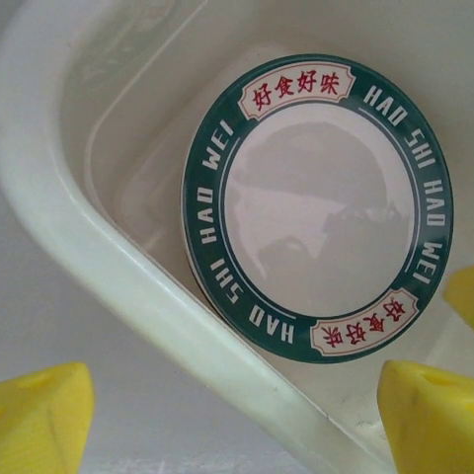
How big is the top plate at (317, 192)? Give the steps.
True span ≈ 18.2 cm
Opposite edges: (317, 54), (317, 361)
Span in the image = 361 - 54 = 307 px
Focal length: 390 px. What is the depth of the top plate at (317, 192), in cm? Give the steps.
Distance = focal length · true span / span in the image = 390 · 18.2 / 307 = 23.1 cm
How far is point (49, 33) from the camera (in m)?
0.08
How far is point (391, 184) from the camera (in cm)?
25.8
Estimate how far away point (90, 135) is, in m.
0.25
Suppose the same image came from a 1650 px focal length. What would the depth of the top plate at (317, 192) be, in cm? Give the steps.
Distance = focal length · true span / span in the image = 1650 · 18.2 / 307 = 97.8 cm
